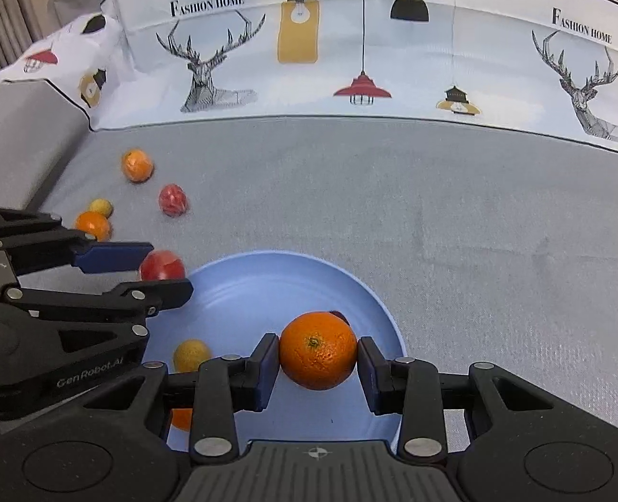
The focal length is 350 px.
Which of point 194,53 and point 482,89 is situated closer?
point 482,89

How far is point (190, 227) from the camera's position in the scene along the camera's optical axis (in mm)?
344

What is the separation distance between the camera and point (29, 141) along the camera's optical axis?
1.197 ft

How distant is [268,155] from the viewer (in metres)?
0.401

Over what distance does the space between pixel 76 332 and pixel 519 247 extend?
330 millimetres

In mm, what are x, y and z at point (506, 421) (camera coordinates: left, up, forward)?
(-40, -34, 59)

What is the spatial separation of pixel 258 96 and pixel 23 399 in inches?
19.44

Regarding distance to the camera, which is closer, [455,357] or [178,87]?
[455,357]

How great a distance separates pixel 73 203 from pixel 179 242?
196mm

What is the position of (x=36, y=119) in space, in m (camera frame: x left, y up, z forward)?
(0.385, 0.188, 0.374)

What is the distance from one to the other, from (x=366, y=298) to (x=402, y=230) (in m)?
0.093

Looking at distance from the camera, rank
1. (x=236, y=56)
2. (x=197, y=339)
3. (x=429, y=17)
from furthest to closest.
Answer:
(x=236, y=56), (x=429, y=17), (x=197, y=339)

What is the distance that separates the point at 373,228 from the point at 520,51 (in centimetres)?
40.4

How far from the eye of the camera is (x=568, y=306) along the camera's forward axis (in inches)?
9.55

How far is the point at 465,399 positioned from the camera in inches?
3.34

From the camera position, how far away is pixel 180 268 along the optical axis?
207 mm

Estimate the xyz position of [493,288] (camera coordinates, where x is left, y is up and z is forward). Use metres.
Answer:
(-0.150, -0.030, 0.264)

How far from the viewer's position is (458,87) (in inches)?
17.86

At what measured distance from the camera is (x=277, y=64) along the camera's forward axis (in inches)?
19.44

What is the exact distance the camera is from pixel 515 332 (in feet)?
0.781

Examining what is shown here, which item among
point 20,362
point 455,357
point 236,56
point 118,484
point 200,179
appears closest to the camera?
point 118,484

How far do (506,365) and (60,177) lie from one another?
0.584 m
